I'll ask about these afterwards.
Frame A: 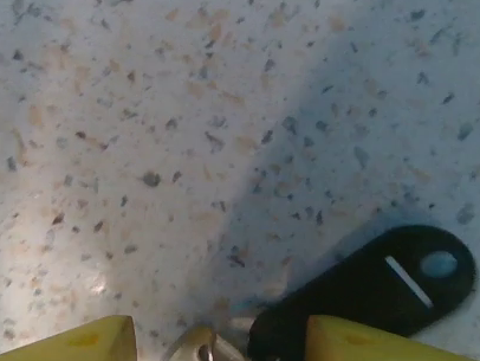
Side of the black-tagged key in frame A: right.
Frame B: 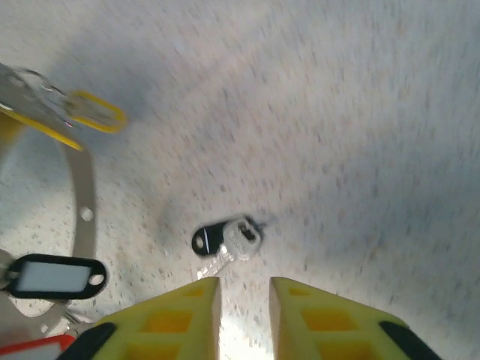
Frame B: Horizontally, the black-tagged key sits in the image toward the left.
